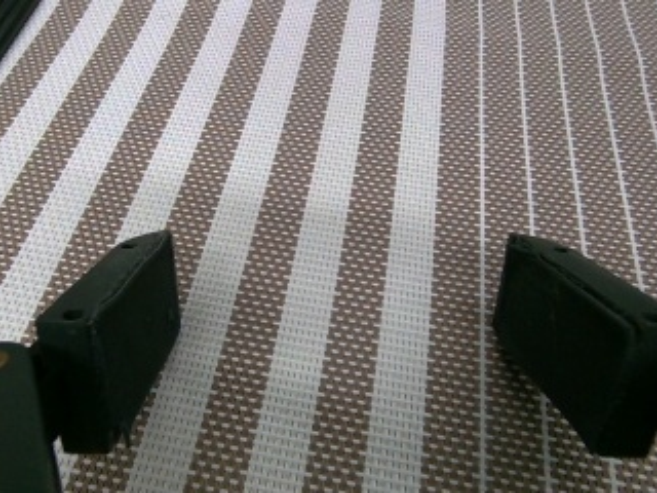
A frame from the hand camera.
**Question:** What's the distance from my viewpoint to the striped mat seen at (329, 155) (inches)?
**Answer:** 5.0 inches

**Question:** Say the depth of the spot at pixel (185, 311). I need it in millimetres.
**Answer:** 103 millimetres

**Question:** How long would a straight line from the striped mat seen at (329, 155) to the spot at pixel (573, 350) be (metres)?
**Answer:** 0.079 metres

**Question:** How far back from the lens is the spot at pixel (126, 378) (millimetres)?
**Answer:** 65 millimetres

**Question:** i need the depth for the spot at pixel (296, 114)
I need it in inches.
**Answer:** 5.2 inches

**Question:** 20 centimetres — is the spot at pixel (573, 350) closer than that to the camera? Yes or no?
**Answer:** yes

